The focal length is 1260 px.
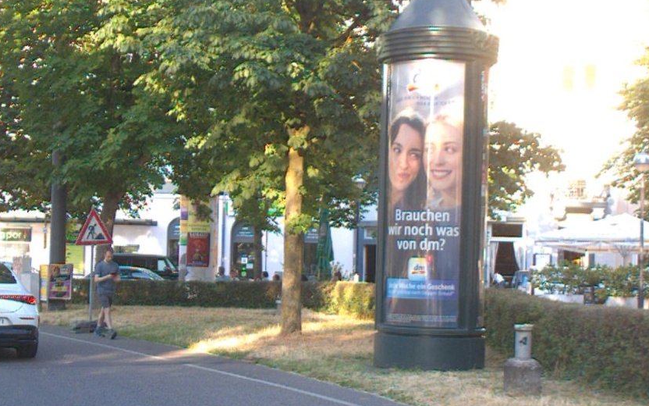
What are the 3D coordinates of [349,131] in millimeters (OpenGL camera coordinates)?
(384, 1087, -20306)

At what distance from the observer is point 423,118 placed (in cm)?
1708

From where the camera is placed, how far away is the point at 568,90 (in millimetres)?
63904

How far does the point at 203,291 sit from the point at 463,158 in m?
20.0

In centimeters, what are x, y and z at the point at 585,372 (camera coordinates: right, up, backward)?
(306, -189, -1492)

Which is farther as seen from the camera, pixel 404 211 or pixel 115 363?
pixel 115 363

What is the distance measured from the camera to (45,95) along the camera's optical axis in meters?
31.0

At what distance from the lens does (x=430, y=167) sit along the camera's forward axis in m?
17.0

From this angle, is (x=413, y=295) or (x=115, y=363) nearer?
(x=413, y=295)

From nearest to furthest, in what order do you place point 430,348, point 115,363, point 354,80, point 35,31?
1. point 430,348
2. point 115,363
3. point 354,80
4. point 35,31

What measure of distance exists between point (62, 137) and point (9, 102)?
5.88m

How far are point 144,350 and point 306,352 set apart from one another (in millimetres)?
3515

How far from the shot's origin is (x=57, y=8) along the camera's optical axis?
3035cm

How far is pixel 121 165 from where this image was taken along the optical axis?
28724 millimetres

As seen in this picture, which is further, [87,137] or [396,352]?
[87,137]

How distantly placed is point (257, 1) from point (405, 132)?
4.10m

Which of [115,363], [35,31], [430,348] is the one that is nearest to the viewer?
[430,348]

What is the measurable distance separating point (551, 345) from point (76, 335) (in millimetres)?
11785

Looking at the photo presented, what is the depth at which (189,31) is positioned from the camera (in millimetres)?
20020

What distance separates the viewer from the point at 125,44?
20.8 metres

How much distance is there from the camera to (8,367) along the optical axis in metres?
17.8

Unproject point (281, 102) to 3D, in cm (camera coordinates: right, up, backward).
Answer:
(-74, 163, -2155)

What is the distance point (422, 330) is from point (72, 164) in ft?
46.1
